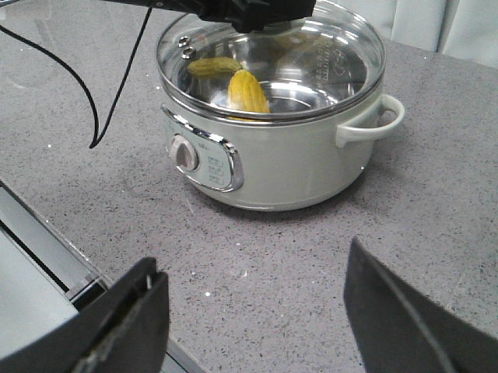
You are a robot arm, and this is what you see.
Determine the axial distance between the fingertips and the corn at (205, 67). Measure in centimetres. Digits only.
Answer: 39.7
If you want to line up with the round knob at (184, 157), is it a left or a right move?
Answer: left
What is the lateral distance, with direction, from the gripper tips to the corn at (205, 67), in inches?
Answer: left: 2.3
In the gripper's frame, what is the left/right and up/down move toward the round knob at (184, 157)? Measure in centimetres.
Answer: left: 6.8, then down: 4.5
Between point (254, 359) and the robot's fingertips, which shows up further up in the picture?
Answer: the robot's fingertips
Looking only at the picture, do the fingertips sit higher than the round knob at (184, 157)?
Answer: no
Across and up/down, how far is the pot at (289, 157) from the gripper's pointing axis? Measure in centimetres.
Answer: right: 3.6, then down: 3.6
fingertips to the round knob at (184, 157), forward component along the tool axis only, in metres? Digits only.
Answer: 0.269
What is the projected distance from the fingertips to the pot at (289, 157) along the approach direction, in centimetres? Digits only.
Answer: 24.2
